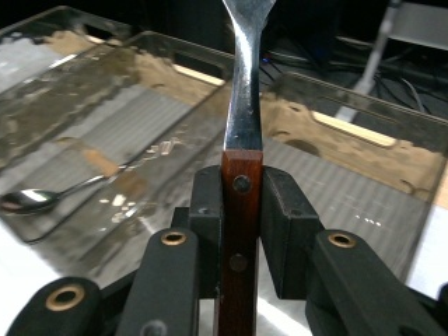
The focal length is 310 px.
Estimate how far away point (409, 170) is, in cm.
28.3
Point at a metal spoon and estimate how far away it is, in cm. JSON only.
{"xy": [45, 195], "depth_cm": 29.5}
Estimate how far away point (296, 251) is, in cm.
7.0
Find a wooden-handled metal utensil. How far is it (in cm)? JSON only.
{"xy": [240, 168], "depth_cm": 8.9}
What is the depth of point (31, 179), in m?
0.324
